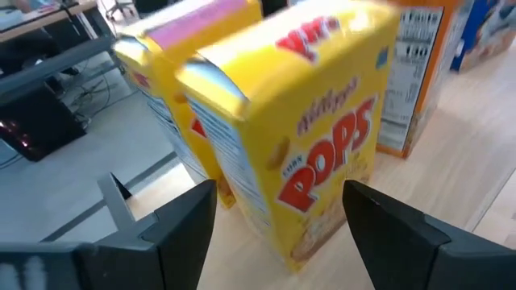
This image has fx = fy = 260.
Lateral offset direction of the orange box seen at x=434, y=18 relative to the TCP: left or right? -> Right.
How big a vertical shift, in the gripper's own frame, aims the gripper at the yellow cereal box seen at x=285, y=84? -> 47 mm up.
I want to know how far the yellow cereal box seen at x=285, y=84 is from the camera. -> 74 mm.
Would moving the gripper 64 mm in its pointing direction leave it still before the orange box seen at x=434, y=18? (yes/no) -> No.
